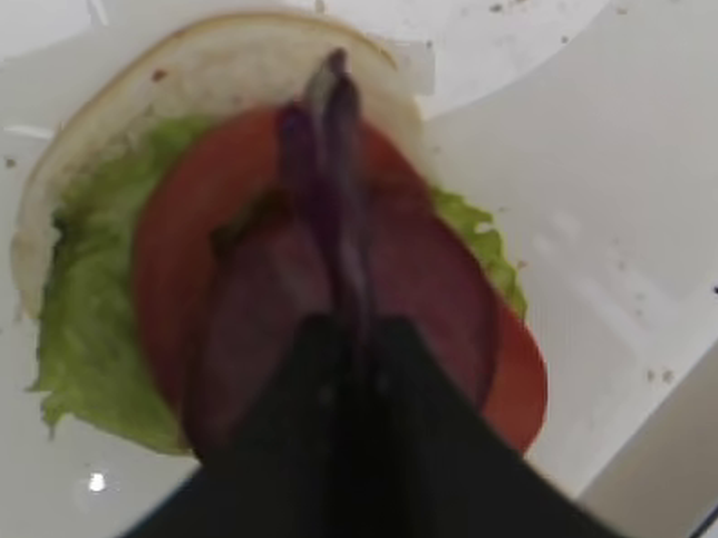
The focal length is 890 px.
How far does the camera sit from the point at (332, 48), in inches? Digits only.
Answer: 6.2
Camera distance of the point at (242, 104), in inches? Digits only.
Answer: 6.2
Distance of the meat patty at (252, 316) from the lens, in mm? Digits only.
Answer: 149
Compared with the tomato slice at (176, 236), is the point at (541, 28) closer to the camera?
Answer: no
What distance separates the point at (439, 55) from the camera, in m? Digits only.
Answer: 0.175
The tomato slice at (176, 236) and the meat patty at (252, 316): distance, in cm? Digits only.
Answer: 1.9
